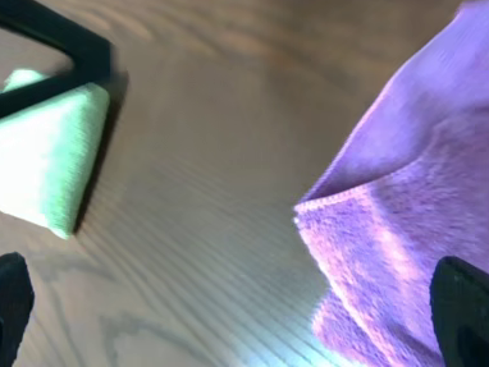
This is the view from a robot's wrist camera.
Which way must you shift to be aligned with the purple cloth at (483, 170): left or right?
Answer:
right
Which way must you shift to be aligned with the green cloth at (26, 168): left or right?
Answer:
left
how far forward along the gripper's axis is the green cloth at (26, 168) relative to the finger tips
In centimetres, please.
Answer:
about 22.0 centimetres
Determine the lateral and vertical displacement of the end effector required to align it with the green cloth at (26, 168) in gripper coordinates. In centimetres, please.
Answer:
16.2 centimetres left, 9.2 centimetres down
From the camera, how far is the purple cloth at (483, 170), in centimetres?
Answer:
about 16.6 centimetres
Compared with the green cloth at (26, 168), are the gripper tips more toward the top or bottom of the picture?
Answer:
bottom
